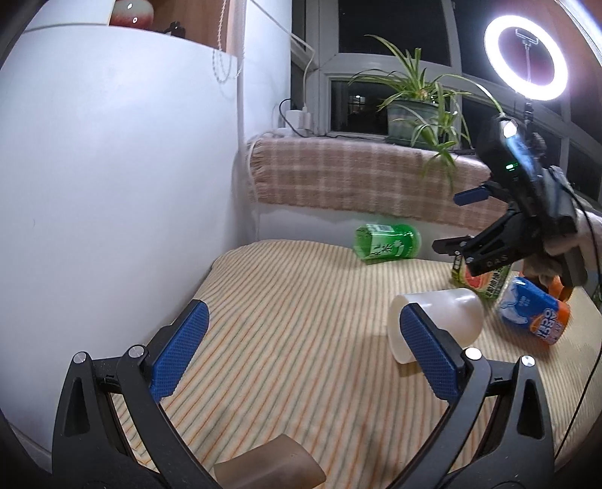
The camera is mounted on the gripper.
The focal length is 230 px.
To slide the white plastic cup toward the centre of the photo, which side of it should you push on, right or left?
right
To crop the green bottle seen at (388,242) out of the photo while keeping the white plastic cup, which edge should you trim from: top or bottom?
top
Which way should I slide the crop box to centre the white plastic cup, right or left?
right
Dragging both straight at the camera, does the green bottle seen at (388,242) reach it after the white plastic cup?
yes
